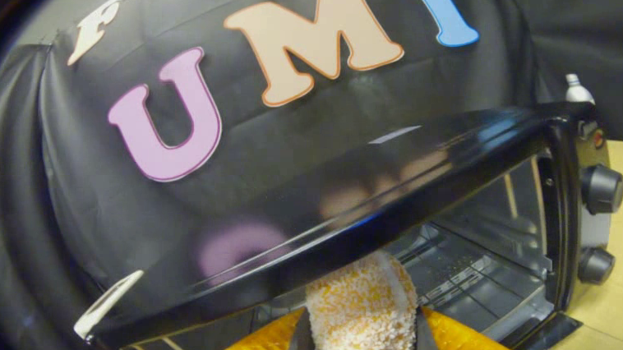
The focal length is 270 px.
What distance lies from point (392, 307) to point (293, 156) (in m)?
0.508

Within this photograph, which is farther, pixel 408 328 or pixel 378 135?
pixel 378 135

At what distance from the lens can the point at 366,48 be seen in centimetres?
57.2

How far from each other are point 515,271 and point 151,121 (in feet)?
2.395

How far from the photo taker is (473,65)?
597 mm

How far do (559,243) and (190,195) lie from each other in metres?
0.645

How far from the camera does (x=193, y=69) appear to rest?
0.550 metres

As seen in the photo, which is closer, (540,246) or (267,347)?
(267,347)

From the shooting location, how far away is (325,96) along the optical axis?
583 millimetres

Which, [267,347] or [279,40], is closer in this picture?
[267,347]

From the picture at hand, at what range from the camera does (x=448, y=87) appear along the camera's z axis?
60.2 cm

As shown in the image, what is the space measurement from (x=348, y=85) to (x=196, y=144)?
0.373 meters

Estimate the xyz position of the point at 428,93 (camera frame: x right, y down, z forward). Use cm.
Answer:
(27.9, -24.4, 60.1)

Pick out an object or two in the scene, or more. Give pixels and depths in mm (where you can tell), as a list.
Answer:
- black toaster oven (343, 203)
- food (363, 314): 104 mm

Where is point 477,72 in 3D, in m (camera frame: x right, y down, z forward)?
(0.442, -0.352, 0.602)

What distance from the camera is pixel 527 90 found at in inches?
24.63

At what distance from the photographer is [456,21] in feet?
1.875

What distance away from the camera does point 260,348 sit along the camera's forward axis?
0.089 m
